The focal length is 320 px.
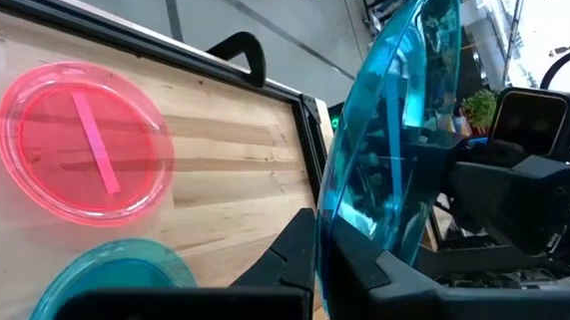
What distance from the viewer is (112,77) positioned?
0.35m

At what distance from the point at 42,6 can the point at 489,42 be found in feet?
17.43

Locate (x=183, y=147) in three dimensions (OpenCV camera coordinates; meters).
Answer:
(-0.127, -0.016, 0.406)

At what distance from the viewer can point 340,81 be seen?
3.83 m

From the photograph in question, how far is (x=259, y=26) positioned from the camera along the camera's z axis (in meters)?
2.56

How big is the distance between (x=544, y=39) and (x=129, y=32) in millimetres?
5456

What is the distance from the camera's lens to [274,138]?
0.59 metres

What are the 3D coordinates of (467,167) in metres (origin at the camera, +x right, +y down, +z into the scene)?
(0.109, 0.005, 0.190)

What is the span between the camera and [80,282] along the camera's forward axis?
0.875 feet

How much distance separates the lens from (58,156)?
28.5 cm

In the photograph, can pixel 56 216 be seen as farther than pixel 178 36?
No

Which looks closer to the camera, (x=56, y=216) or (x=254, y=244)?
(x=56, y=216)

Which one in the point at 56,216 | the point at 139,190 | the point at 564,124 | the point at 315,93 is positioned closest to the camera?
the point at 564,124

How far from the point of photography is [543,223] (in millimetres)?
186

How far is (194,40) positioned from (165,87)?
5.275 feet

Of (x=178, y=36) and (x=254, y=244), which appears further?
(x=178, y=36)

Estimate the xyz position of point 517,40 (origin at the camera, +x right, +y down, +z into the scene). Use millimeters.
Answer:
(3156, -1625, 4328)

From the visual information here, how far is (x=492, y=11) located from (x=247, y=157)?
520.6cm

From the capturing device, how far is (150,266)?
32.3cm

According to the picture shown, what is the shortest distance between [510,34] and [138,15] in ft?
15.76

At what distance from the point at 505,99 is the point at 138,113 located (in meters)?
0.36

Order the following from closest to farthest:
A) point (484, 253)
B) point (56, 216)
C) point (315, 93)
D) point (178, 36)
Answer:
point (56, 216), point (484, 253), point (178, 36), point (315, 93)

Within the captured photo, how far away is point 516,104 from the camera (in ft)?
0.80
